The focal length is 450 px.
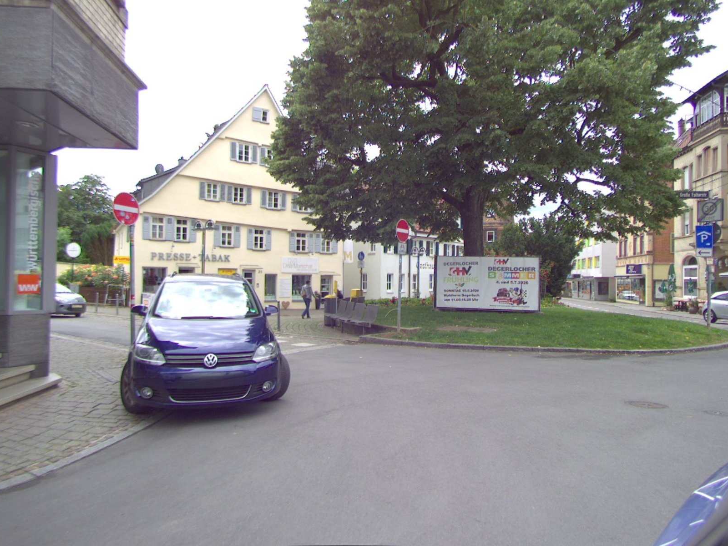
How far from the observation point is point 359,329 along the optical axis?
45.1 ft

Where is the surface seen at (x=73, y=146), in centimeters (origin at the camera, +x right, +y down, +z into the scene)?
(-387, -162, 586)

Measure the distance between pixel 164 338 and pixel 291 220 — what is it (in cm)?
2409

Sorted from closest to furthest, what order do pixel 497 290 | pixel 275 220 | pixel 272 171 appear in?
1. pixel 497 290
2. pixel 272 171
3. pixel 275 220

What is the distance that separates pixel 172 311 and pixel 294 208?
23.5 m

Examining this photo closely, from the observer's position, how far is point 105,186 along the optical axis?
1836 inches

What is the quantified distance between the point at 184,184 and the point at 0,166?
2023 centimetres

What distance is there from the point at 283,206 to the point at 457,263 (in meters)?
15.1

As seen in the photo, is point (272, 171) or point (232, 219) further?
point (232, 219)

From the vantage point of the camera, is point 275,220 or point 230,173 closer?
point 230,173

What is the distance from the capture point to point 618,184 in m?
16.8

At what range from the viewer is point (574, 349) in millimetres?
9759

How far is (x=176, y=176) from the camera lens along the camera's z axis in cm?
2479

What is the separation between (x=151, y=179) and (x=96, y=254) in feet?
57.7

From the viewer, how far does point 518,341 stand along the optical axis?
10.2 metres

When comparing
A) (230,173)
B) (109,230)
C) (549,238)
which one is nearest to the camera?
(230,173)

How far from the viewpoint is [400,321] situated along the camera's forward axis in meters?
13.4

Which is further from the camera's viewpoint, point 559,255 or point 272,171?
point 559,255

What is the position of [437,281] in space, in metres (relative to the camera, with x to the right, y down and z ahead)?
(2.57, 0.30, 15.97)

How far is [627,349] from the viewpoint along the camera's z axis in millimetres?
9749

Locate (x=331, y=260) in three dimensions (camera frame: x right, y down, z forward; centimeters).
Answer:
(-220, -82, 3028)

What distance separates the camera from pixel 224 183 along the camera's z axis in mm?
26166

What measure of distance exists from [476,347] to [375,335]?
2.60 meters
